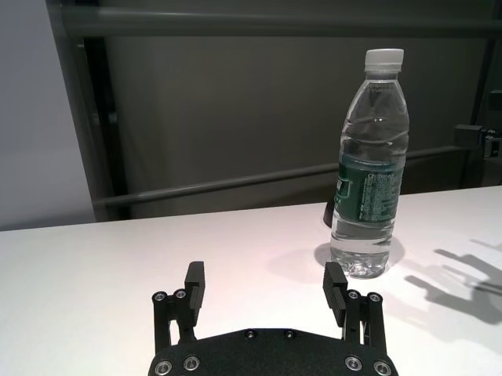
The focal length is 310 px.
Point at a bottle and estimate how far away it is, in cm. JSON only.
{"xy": [371, 172], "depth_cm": 27.5}
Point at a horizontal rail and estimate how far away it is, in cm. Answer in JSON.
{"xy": [235, 184], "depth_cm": 73.5}
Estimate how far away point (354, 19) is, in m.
0.69
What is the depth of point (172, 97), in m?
0.78
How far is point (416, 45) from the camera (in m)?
0.96
